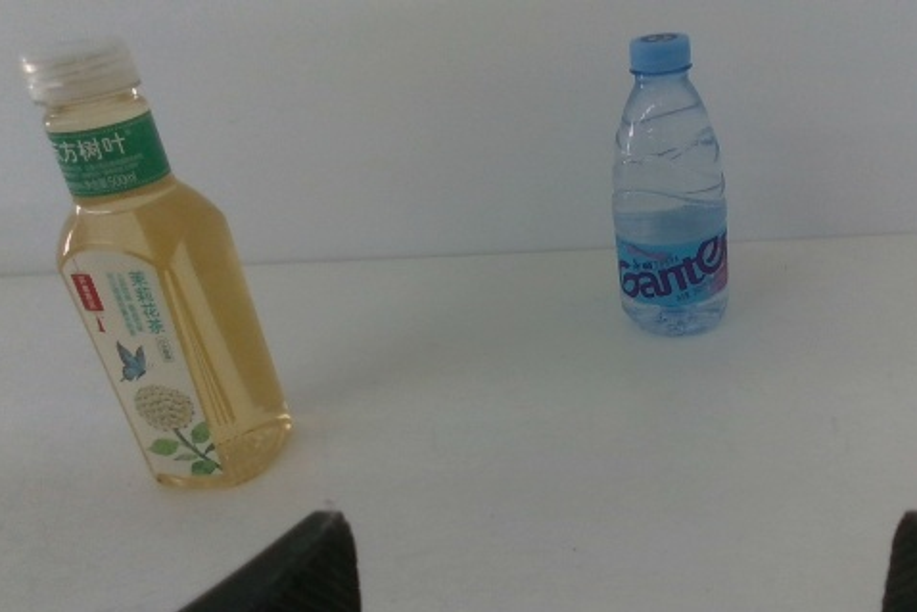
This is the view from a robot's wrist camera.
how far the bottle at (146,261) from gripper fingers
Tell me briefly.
About 311 millimeters from the bottle at (146,261).
